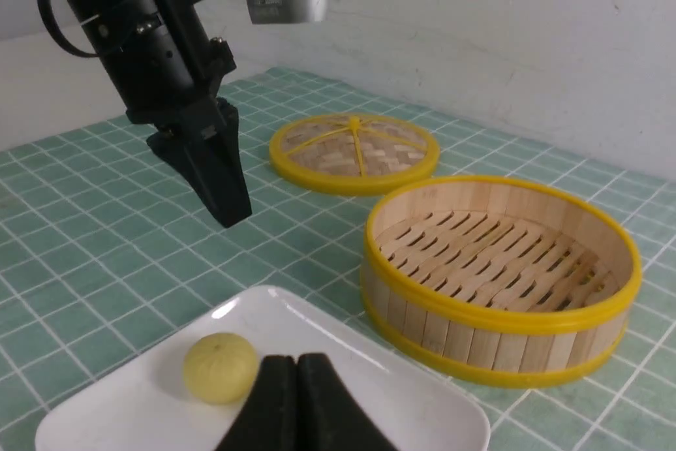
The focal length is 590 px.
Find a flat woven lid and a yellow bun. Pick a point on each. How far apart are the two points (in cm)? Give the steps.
Flat woven lid: pixel (354, 151), depth ≈ 77.9 cm
Yellow bun: pixel (220, 366), depth ≈ 42.1 cm
Difference in the image plane ≈ 25.6 cm
Depth difference = 77.9 − 42.1 = 35.8 cm
Distance = √(difference in the image plane² + depth difference²) = √(25.6² + 35.8²) = 44.0 cm
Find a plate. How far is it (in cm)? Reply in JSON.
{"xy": [134, 418], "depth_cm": 43.8}
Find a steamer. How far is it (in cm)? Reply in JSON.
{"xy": [492, 320], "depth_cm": 42.7}
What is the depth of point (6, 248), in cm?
66.6
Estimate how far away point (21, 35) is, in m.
1.27
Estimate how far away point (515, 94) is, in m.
0.85
